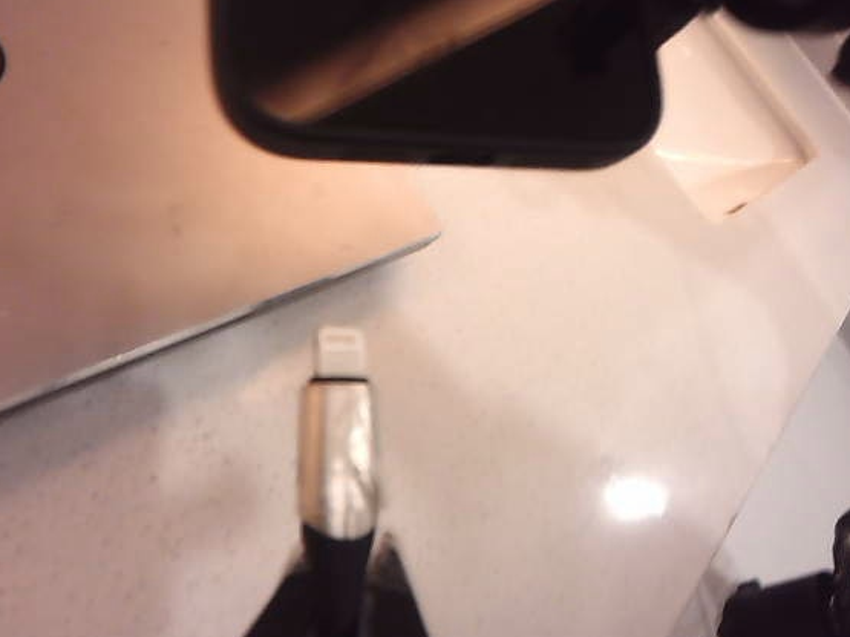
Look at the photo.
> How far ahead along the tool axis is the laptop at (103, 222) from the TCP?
13.2 cm
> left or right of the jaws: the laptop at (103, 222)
left
